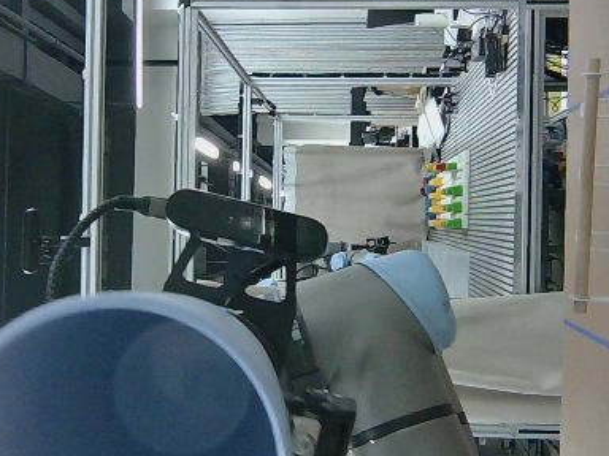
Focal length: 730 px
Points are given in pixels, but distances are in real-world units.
Question: Distance between the spot at [538, 404] and the spot at [532, 75] please
A rough figure will do. Spell it out.
Answer: Three feet.

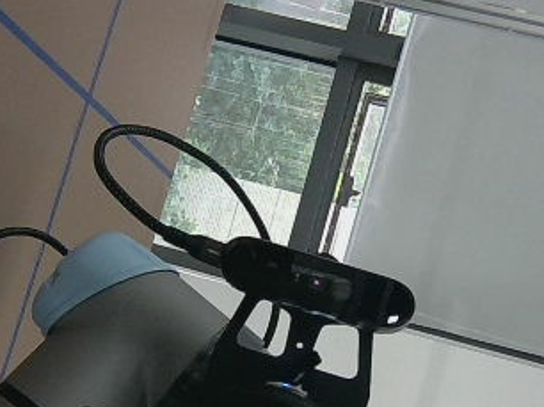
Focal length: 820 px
Question: Distance between the spot at [525, 32] and the spot at [290, 128] please
A rough figure will do. Spell it out.
Answer: Five feet.

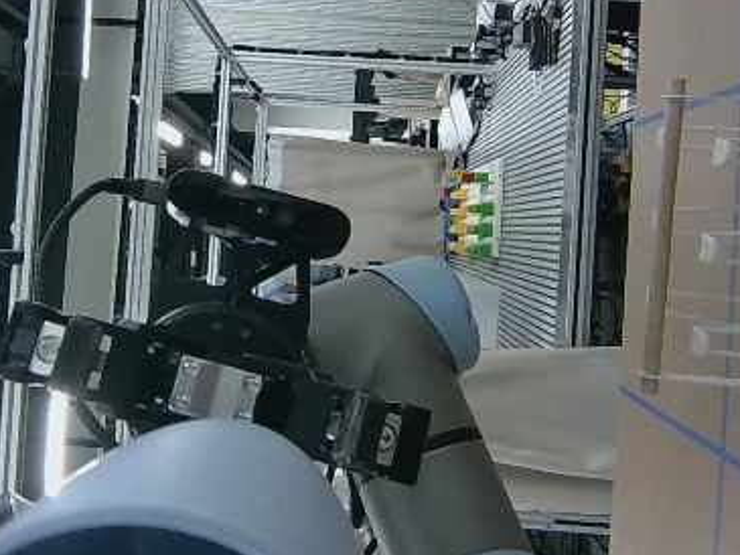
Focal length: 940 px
Question: Distance between the spot at [582, 325] and the spot at [597, 67] please
A rough figure will do. Spell it out.
Answer: Two feet.

